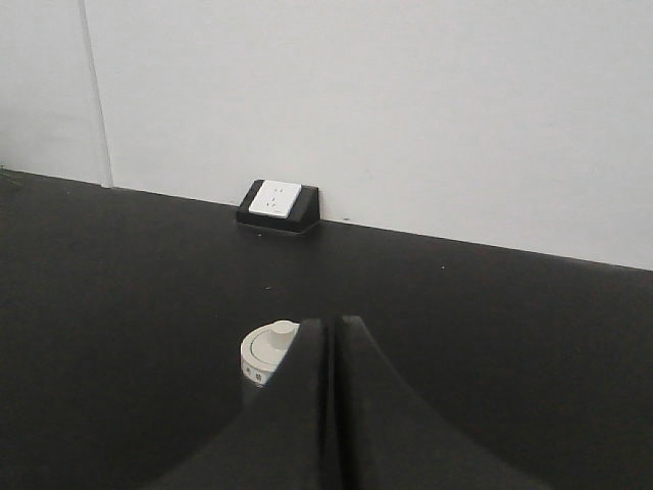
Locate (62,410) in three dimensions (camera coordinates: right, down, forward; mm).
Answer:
(-266, 186, 517)

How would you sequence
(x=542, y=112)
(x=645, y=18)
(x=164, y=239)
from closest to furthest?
(x=645, y=18) → (x=542, y=112) → (x=164, y=239)

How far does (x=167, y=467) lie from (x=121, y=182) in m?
0.937

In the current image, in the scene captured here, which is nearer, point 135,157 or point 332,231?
point 332,231

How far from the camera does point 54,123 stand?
1.279 meters

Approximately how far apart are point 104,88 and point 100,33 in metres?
0.120

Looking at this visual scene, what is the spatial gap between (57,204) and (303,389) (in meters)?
1.208

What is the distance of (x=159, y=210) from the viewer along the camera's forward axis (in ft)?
3.574

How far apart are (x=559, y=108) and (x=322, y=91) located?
407mm

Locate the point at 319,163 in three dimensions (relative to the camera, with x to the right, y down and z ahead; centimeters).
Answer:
(-1.0, -12.8, 100.4)

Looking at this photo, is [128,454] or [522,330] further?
[522,330]

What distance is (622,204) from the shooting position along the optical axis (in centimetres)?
80.2

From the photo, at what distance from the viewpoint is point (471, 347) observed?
61.9cm

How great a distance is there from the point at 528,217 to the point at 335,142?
37.5cm

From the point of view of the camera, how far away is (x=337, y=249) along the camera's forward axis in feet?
2.930

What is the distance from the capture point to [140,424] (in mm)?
500

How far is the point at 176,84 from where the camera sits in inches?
42.68

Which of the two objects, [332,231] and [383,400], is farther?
[332,231]

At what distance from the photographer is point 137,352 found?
611mm

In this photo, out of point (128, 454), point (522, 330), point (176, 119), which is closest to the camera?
point (128, 454)

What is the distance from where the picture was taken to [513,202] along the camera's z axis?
870 millimetres

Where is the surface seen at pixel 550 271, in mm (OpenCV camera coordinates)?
(359, 69, 809)

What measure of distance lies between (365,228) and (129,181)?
62.3 centimetres
